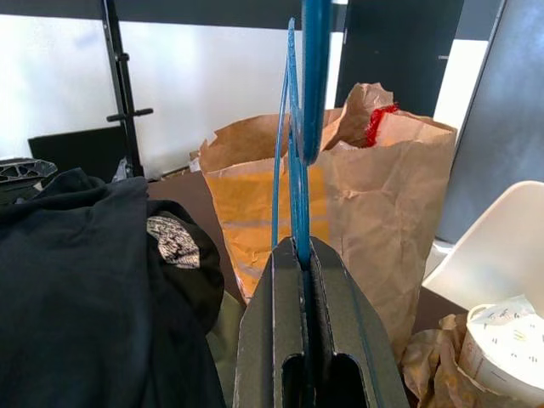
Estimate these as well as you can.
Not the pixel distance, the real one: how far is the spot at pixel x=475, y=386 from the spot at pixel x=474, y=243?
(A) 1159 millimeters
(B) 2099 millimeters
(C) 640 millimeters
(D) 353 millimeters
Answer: C
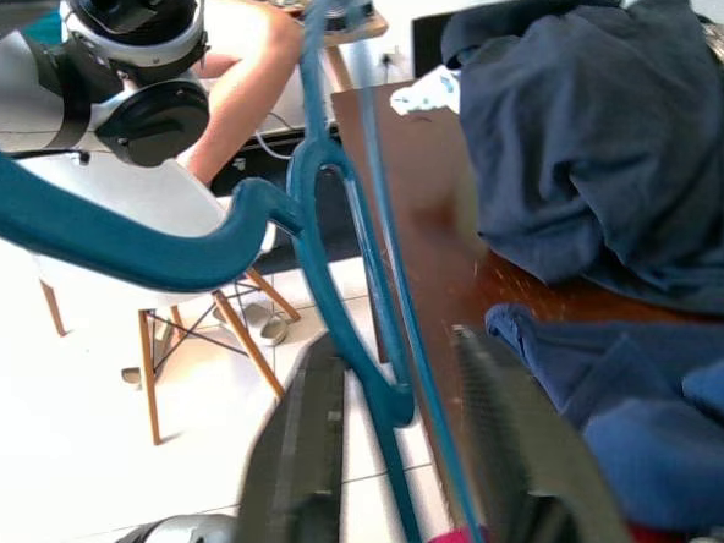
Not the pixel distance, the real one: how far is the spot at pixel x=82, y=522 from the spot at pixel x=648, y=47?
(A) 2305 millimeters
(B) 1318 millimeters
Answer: B
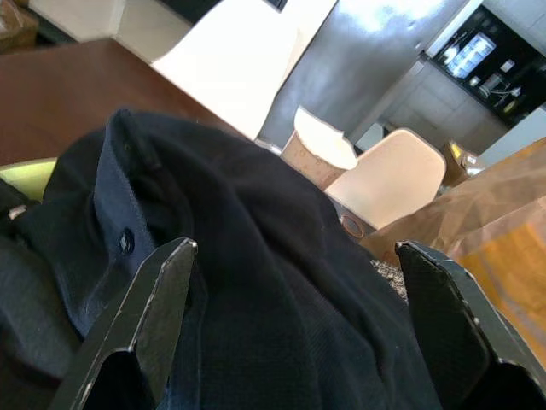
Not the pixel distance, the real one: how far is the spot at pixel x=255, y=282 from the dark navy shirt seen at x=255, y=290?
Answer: 4 millimeters
